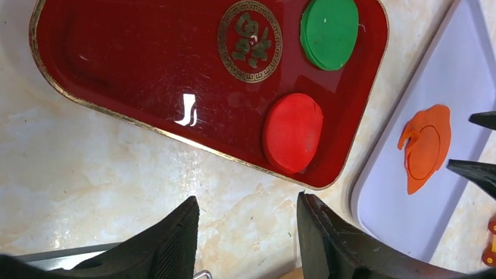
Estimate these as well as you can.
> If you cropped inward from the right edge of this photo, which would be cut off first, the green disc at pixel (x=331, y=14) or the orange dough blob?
The orange dough blob
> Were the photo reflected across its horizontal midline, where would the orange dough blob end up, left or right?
Right
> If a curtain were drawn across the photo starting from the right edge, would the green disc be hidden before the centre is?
Yes
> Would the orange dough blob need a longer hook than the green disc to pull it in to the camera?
Yes
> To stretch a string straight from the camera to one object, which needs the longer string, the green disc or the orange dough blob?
The orange dough blob
